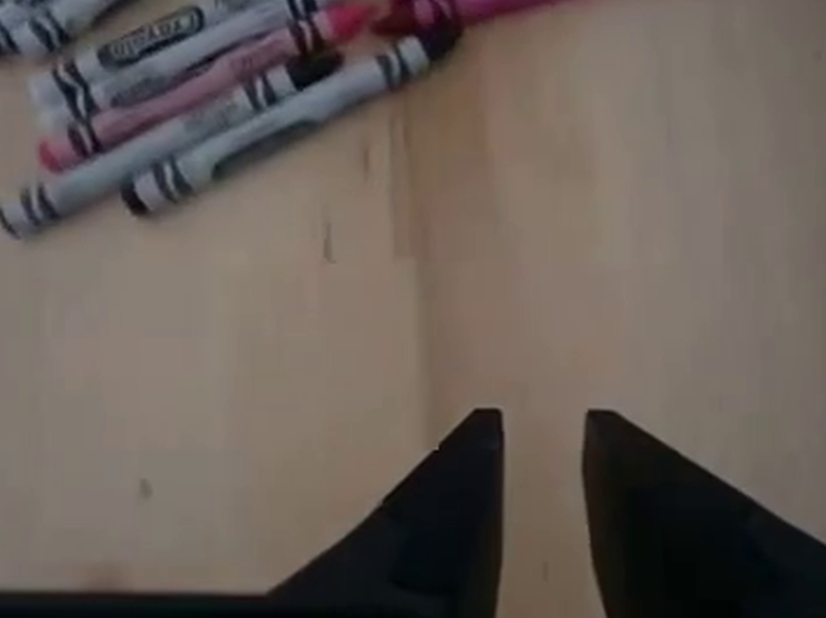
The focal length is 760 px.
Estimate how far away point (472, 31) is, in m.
0.190
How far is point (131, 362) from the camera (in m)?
0.174
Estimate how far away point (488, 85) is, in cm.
18.6
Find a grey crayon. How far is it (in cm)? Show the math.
Pixel: (183, 173)
Endpoints: (126, 204), (459, 36)
Span in the image = √((459 − 126)² + (204 − 36)²) = 373 px
True span ≈ 9.0 cm
Depth = focal length × true span / span in the image = 760 × 9.0 / 373 = 18.3 cm
